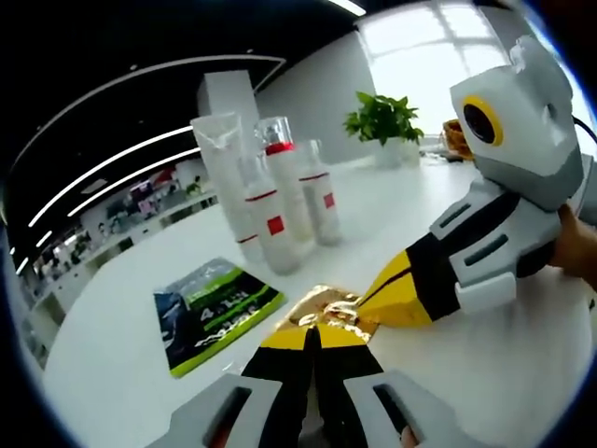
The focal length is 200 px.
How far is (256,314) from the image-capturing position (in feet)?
0.486

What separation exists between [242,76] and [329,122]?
1.582 meters

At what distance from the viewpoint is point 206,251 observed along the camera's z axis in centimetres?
31.8

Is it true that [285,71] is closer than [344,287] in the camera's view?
No

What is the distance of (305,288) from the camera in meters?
0.170

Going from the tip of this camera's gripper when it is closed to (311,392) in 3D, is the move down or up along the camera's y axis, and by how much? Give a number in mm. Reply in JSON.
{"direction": "down", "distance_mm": 33}

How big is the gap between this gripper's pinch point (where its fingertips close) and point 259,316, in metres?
0.045

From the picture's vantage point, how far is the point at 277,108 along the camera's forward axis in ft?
9.864

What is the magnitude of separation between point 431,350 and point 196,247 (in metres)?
0.399

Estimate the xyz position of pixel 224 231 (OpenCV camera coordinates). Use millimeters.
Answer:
(-181, -8, 402)

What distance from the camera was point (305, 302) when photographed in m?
0.152

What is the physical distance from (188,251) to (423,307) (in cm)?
39.5

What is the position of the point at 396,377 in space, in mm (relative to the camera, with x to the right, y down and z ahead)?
(32, 50, 52)

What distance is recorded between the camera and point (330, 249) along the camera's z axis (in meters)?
0.226

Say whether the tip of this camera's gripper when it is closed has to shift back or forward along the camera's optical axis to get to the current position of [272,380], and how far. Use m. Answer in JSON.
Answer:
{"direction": "back", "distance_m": 0.065}

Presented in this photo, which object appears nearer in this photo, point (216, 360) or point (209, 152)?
point (216, 360)

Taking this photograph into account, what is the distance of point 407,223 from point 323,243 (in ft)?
0.383

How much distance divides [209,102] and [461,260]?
10.000ft

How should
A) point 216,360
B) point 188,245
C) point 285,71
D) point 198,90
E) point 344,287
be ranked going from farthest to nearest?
point 285,71, point 198,90, point 188,245, point 344,287, point 216,360

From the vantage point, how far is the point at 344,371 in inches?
2.43

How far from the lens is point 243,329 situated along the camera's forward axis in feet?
0.441

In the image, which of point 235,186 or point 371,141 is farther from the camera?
point 371,141

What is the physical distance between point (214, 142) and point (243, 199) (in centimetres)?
7.5

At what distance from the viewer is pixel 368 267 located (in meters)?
0.176

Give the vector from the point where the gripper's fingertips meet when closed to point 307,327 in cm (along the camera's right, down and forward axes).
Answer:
(0.2, 1.3, 0.4)

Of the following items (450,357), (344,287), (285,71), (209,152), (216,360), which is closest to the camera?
(450,357)

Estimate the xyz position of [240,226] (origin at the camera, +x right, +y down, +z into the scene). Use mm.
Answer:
(-78, -11, 218)
